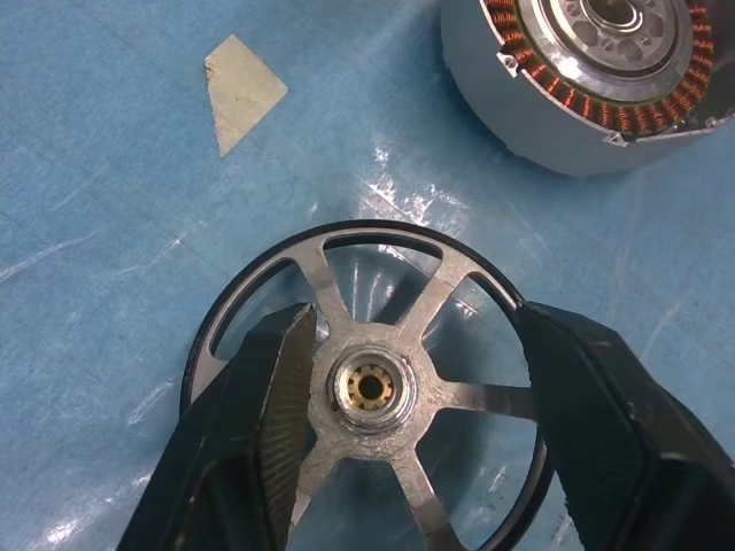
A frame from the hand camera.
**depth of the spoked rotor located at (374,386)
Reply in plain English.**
100 mm from the camera.

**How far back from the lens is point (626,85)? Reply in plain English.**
Approximately 125 mm.

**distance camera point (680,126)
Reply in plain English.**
I'd say 125 mm.

